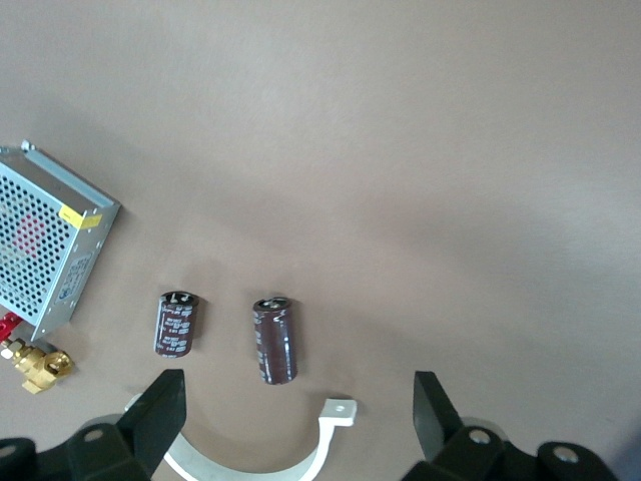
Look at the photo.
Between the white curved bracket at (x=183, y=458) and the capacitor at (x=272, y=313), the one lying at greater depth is the white curved bracket.
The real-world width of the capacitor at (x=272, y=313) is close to 3 cm.
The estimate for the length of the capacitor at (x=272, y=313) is 7 cm.
